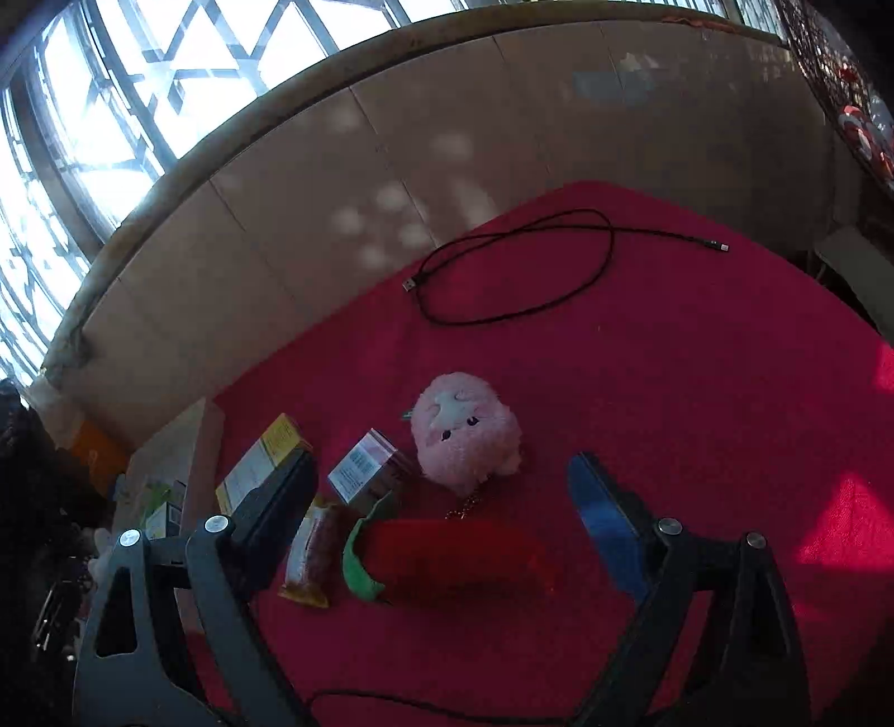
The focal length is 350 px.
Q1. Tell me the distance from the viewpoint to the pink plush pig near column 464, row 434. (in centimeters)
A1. 18.7 centimeters

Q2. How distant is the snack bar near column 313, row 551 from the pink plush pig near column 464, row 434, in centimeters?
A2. 13.1 centimeters

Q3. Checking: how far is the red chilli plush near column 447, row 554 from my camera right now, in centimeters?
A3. 14.5 centimeters

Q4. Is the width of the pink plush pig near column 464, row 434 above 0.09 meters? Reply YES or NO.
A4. NO

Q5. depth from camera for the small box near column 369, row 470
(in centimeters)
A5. 20.7 centimeters

